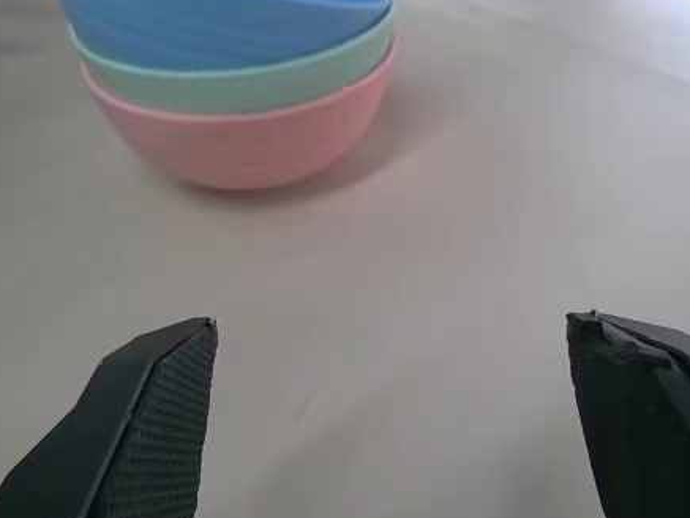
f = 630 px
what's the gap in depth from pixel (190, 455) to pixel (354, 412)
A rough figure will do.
The front-to-back separation from pixel (190, 455) back to pixel (354, 412) is 9 centimetres.
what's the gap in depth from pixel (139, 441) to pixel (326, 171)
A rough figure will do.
The front-to-back separation from pixel (139, 441) back to pixel (326, 171) is 22 centimetres.
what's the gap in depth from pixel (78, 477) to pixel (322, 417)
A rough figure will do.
The front-to-back separation from pixel (78, 477) back to pixel (322, 417) is 12 centimetres.
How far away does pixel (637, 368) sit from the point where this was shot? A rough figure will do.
Pixel (637, 368) sits 8 centimetres from the camera.
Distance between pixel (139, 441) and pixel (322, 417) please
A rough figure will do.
The estimated distance from pixel (322, 417) to pixel (139, 441) is 11 centimetres.
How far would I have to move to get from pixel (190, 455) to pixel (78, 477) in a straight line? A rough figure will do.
The actual distance between pixel (190, 455) and pixel (78, 477) is close to 3 centimetres.
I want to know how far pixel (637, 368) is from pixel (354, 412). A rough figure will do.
Measured in 3D, the distance from pixel (637, 368) to pixel (354, 412) is 11 centimetres.
